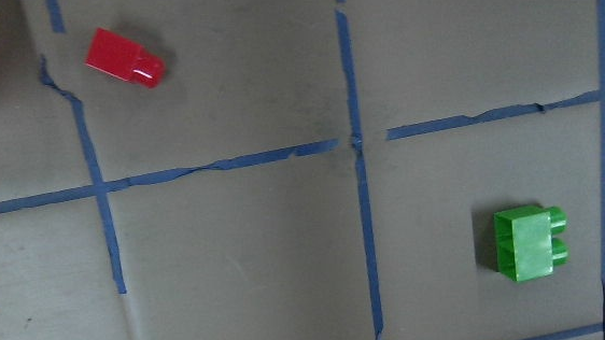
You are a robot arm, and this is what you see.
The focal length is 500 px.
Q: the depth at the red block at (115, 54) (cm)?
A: 40.3
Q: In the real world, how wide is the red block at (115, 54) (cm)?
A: 3.0
